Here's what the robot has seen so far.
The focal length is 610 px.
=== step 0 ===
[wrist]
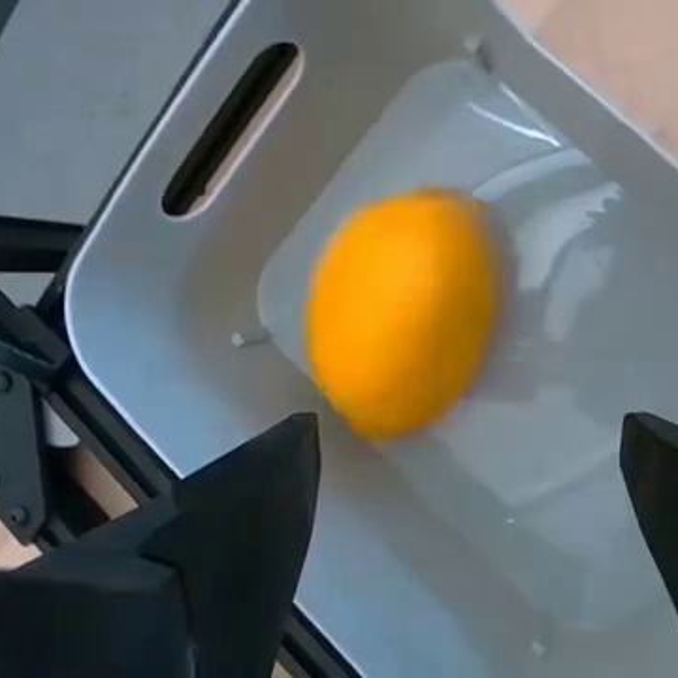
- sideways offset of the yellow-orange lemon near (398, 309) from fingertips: left by 0.016 m
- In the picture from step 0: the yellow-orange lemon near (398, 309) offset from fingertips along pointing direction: 0.065 m
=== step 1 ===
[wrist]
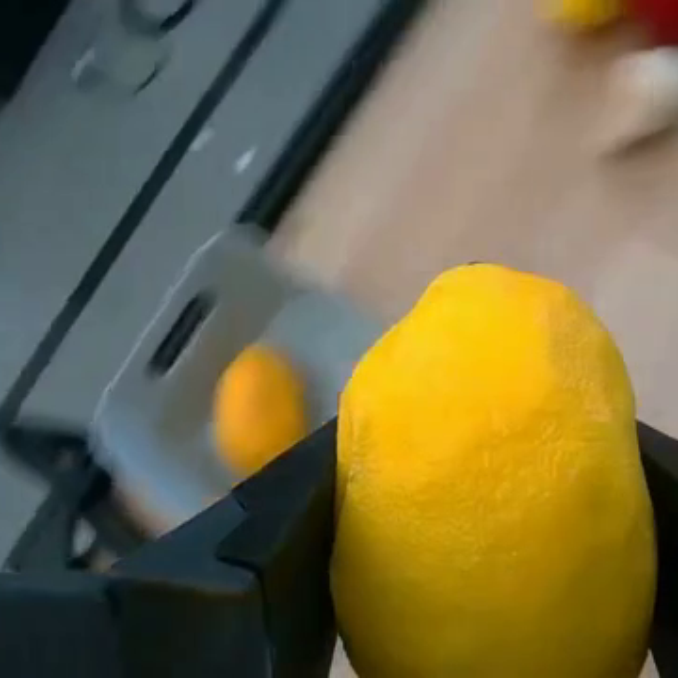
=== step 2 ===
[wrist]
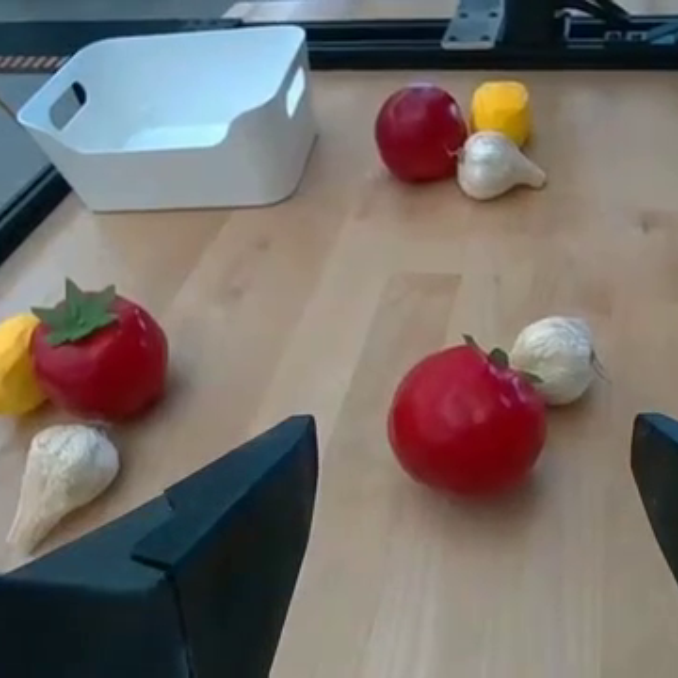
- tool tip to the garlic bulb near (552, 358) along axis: 0.178 m
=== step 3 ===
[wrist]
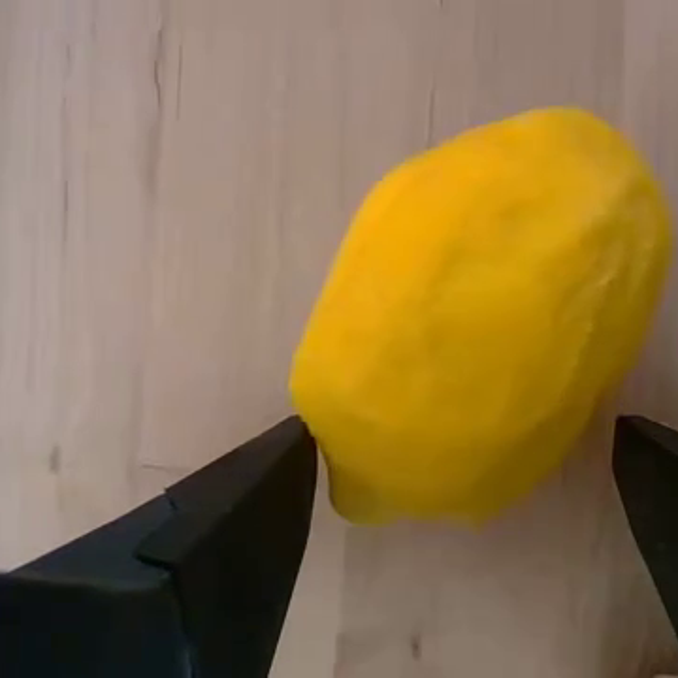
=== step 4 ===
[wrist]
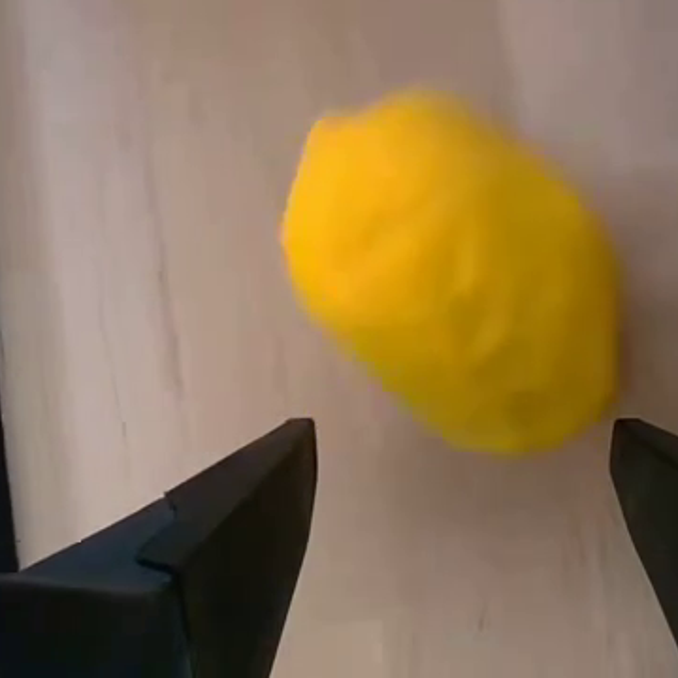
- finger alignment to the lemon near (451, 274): left by 0.005 m, up by 0.035 m
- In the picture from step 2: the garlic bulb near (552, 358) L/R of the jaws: right
